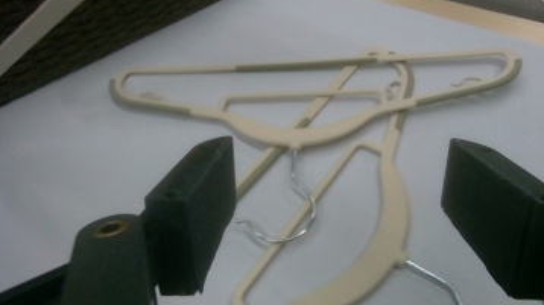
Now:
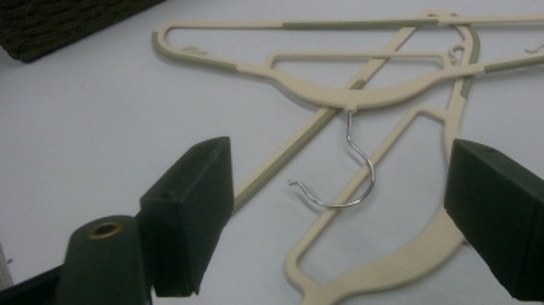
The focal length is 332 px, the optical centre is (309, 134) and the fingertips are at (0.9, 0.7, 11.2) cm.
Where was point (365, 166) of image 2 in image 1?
[308, 200]
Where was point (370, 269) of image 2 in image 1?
[310, 299]
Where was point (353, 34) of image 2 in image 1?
[300, 74]
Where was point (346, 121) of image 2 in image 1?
[291, 158]
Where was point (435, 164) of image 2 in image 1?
[372, 196]
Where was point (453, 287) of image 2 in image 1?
out of view
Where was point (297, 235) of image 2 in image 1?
[243, 272]
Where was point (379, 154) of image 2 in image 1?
[321, 188]
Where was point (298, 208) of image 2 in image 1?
[246, 245]
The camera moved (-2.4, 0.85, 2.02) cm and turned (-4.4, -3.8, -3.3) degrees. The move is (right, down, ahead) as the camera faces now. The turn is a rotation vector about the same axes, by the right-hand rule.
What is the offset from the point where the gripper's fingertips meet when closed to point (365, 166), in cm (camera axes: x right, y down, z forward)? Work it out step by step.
Match in image 1: (308, 200)
Lens distortion: small
Without the rotation = (308, 200) rotated by (4.4, 3.8, 3.3) degrees = (327, 174)
Shift in x = 327 - 365 = -38 px
Pixels from centre = 327 - 309 = 18 px
Depth = (focal length * move right - pixels from centre * move ahead) / shift = (332 * (-2.4) - 18 * 2.02) / (-38) = (-796.8 - 36.36) / (-38) = -833.16 / (-38) = 21.9 cm
Right of the camera = (x - centre x) * depth / focal length = (365 - 309) * 21.9 / 332 = 3.7 cm
Down from the camera = (y - centre y) * depth / focal length = (166 - 134) * 21.9 / 332 = 2.1 cm
Offset = (right, down, depth) - fingertips = (3.7, 2.1, 21.9) - (0.9, 0.7, 11.2) = (2.8, 1.4, 10.7) cm
Would the fingertips close on that exact spot? no
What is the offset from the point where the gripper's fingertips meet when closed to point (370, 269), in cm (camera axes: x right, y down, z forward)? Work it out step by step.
Match in image 1: (310, 299)
Lens distortion: small
Without the rotation = (310, 299) rotated by (4.4, 3.8, 3.3) degrees = (323, 269)
Shift in x = 323 - 370 = -47 px
Pixels from centre = 323 - 309 = 14 px
Depth = (focal length * move right - pixels from centre * move ahead) / shift = (332 * (-2.4) - 14 * 2.02) / (-47) = (-796.8 - 28.28) / (-47) = -825.08 / (-47) = 17.6 cm
Right of the camera = (x - centre x) * depth / focal length = (370 - 309) * 17.6 / 332 = 3.2 cm
Down from the camera = (y - centre y) * depth / focal length = (269 - 134) * 17.6 / 332 = 7.2 cm
Offset = (right, down, depth) - fingertips = (3.2, 7.2, 17.6) - (0.9, 0.7, 11.2) = (2.3, 6.5, 6.4) cm
Would the fingertips close on that exact spot? no
